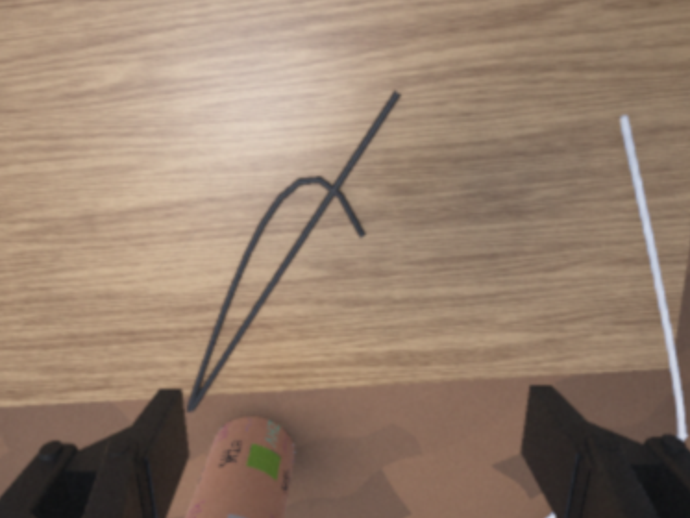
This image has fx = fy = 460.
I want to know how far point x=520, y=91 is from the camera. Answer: 22.2 cm
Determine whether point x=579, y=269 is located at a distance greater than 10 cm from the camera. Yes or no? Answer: yes
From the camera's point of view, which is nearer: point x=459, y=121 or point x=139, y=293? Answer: point x=459, y=121
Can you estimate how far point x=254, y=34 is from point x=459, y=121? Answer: 11.0 cm
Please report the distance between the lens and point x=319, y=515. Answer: 33.4 cm
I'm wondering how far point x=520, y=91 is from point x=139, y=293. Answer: 23.7 cm
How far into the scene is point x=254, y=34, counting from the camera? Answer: 21.3 cm
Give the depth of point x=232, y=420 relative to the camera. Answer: 29.7 cm
